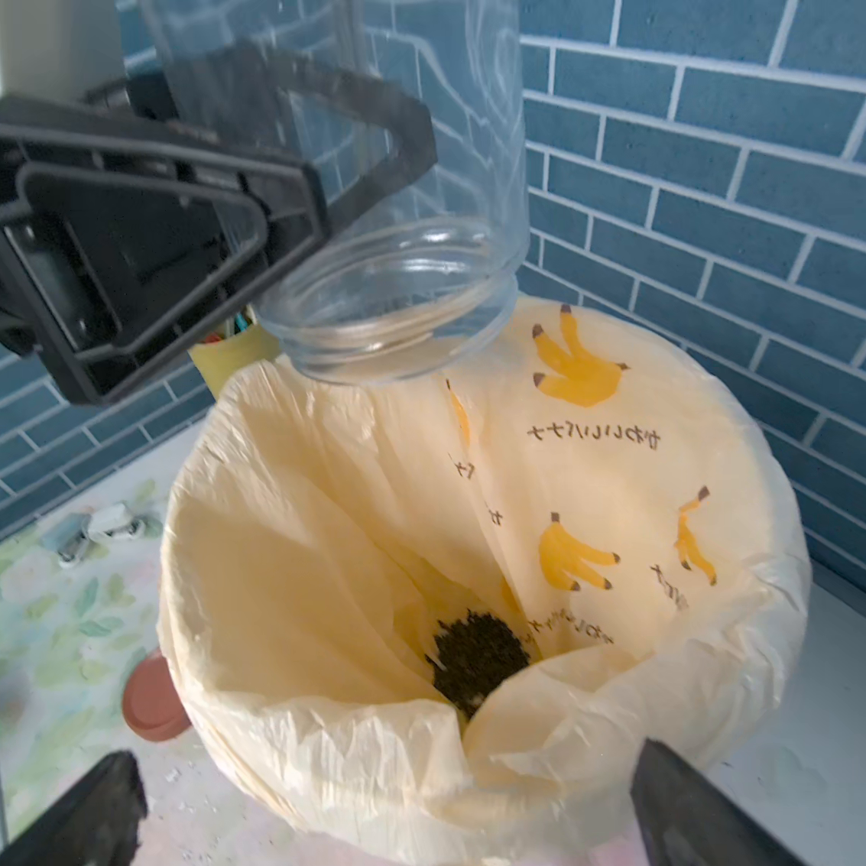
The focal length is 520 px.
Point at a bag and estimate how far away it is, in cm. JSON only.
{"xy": [556, 488], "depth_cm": 33.7}
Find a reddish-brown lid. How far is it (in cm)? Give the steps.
Position in the image: (153, 708)
Opposite edges: (136, 666), (165, 739)
Span in pixels = √((165 − 136)² + (739 − 666)²) = 79 px
Actual span ≈ 7.8 cm
Distance = focal length × actual span ÷ span in pixels = 520 × 7.8 ÷ 79 = 51.3 cm
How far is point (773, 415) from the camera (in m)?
0.459
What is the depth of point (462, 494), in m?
0.360
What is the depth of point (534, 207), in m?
0.553
